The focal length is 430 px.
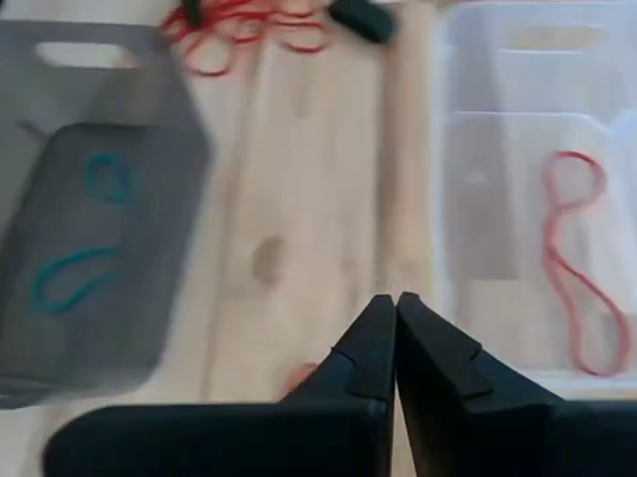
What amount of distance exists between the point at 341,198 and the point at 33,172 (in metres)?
0.213

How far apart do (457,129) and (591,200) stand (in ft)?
0.320

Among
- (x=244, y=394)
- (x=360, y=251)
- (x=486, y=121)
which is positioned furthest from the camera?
(x=486, y=121)

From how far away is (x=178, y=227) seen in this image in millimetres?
282

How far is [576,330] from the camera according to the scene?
22.9cm

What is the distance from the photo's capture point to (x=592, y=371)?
0.721 feet

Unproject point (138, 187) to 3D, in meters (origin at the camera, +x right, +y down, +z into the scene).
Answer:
(-0.118, -0.034, 0.298)

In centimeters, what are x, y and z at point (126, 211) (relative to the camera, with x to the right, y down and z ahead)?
(-12.4, -1.8, 29.2)

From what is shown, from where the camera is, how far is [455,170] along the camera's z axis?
27.6 cm

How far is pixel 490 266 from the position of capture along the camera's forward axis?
249 mm

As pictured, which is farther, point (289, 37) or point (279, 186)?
point (289, 37)

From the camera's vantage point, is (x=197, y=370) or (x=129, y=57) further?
(x=129, y=57)

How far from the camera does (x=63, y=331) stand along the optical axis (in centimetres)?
26.6

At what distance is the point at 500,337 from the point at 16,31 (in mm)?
322

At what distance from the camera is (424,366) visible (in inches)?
2.79

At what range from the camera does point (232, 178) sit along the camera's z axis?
294 millimetres

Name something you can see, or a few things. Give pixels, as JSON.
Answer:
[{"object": "red band", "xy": [551, 247]}]
